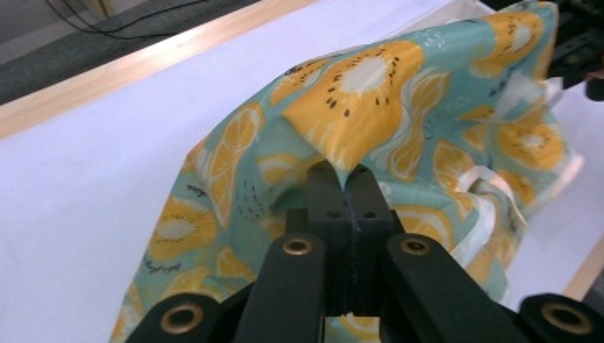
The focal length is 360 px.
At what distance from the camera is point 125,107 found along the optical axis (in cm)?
42.4

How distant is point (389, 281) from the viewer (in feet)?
0.23

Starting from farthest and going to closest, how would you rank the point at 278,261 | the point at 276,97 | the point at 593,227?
the point at 593,227 → the point at 276,97 → the point at 278,261

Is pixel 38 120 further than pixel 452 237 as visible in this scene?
Yes

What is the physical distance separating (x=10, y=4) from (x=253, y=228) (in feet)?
5.95

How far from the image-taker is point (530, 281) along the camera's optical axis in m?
0.37

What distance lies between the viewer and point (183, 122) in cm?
42.3

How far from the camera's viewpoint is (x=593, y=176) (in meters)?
0.45

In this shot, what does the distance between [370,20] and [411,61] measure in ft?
1.61

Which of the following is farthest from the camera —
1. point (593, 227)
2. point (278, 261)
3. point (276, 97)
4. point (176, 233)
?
point (593, 227)

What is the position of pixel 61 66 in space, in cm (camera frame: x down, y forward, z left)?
(-38.0, 126.4, 86.9)

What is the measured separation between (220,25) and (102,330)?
0.42m

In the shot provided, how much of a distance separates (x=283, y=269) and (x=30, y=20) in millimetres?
1766

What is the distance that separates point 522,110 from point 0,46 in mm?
1683

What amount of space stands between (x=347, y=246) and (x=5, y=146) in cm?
44.8

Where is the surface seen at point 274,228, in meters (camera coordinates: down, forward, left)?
(0.022, 0.134, 0.010)

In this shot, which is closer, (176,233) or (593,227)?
(176,233)

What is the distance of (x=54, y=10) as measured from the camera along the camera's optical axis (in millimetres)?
1391

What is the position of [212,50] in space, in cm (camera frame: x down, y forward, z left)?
(-16.8, 48.8, 12.4)

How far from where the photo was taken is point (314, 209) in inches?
3.34

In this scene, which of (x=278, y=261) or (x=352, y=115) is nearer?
(x=278, y=261)

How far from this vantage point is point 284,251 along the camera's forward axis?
7.1 centimetres

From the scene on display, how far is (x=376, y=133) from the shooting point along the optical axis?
0.12 metres
